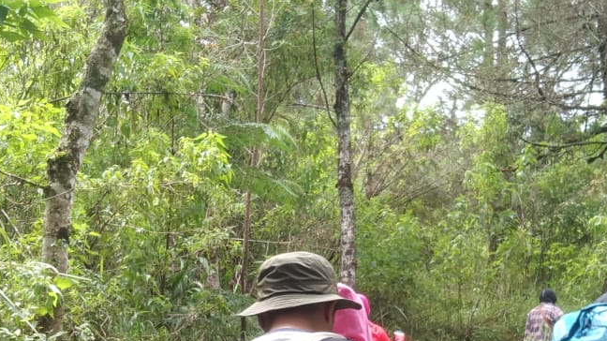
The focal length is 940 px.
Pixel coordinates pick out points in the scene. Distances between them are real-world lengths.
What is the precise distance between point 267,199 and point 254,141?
145 cm

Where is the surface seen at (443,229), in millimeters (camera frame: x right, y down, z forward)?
(2453, 1041, 16533)

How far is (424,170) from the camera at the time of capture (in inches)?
711

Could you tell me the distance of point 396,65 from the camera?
57.3ft

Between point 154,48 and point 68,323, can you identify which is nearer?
point 68,323

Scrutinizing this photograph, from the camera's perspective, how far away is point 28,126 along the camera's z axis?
610 centimetres

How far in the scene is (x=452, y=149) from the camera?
19209mm

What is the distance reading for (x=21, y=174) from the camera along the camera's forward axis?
647 cm

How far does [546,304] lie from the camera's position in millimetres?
11649

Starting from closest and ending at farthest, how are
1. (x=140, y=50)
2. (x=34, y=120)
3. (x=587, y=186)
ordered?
(x=34, y=120) → (x=140, y=50) → (x=587, y=186)

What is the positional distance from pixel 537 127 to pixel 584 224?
2.01m

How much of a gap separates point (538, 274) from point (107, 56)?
11.8 metres

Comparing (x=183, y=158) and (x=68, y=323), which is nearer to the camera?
(x=68, y=323)

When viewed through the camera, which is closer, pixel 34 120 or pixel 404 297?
pixel 34 120

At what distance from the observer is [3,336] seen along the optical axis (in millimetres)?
4552

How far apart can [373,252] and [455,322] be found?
1.93m

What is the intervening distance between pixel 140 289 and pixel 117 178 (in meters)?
1.01

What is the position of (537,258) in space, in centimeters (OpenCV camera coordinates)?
(417, 158, 1683)

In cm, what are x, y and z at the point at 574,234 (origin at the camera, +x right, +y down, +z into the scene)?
(486, 117, 1697)

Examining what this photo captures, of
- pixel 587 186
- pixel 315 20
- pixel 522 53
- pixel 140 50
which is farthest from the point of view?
pixel 587 186

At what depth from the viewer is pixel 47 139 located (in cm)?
624

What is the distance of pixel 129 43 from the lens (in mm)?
9866

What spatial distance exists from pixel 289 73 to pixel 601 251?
4.62 meters
